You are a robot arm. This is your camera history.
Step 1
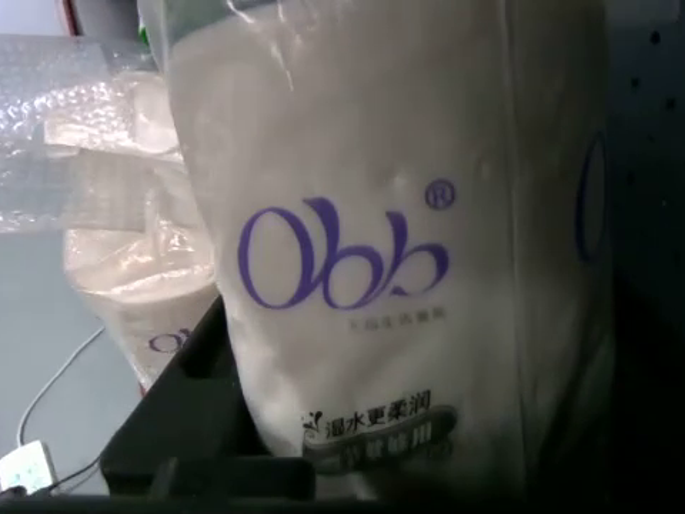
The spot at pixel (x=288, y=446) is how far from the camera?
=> about 8.0 centimeters
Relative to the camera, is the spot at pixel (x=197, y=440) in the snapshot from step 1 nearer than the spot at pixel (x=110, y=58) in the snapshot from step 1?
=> yes
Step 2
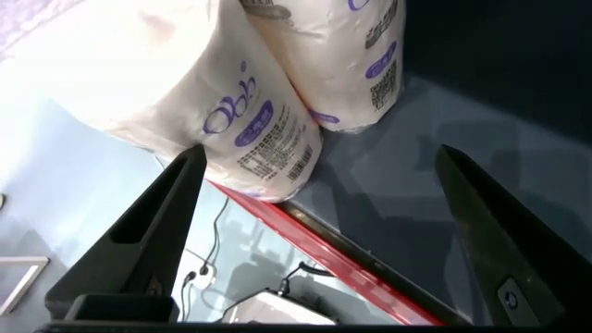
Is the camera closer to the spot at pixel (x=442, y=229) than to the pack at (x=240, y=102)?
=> no
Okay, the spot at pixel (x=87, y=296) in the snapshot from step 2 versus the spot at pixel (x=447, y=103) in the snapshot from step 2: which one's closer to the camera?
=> the spot at pixel (x=87, y=296) in the snapshot from step 2
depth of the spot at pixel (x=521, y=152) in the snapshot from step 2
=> about 20.6 centimeters
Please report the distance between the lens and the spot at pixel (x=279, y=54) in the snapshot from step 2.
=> about 15.4 centimeters
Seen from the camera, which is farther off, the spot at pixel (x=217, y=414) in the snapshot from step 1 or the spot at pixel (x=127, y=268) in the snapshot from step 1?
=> the spot at pixel (x=127, y=268) in the snapshot from step 1
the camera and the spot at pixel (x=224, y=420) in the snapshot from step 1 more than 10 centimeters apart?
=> no
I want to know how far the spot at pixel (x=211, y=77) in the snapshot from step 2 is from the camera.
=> about 10.3 centimeters
